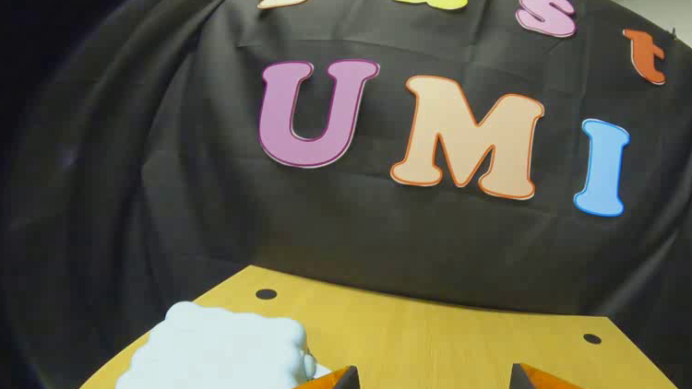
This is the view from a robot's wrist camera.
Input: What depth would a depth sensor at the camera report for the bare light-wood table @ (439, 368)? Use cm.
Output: ~42.7 centimetres
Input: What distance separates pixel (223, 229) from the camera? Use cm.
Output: ~81.8 centimetres
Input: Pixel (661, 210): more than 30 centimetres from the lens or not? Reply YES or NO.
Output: YES
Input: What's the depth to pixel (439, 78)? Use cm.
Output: ~59.4 centimetres
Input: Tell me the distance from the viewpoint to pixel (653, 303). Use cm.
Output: ~38.8 centimetres
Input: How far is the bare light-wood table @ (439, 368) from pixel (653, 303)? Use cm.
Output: ~62.2 centimetres
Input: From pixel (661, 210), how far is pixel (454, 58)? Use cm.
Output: ~71.6 centimetres
